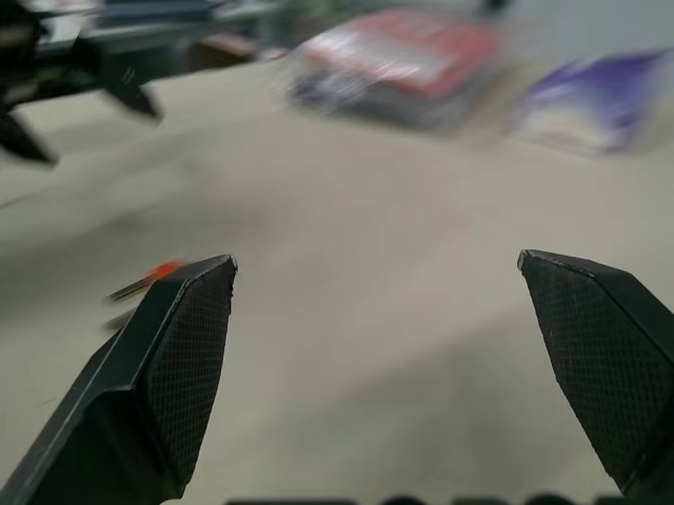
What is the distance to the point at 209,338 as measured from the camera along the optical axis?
0.262 ft

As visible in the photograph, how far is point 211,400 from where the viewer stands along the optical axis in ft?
0.263

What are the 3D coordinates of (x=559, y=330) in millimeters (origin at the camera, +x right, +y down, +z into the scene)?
(47, 16, 85)

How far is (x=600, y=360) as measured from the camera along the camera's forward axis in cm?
7.1

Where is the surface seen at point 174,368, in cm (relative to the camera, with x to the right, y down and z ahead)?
(-2.5, 1.9, 6.6)

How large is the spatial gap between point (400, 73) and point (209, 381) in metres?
0.423

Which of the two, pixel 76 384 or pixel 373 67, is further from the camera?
pixel 373 67

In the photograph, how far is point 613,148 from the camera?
0.405m

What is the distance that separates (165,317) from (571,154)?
0.434 meters

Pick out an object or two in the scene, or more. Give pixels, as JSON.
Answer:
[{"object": "holder", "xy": [159, 271]}]

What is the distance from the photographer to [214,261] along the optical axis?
0.094m

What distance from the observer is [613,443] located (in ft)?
0.224

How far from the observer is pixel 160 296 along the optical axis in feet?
0.239

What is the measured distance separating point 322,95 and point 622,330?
0.432 metres

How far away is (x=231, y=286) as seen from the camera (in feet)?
0.322

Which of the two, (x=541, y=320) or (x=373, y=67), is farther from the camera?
(x=373, y=67)
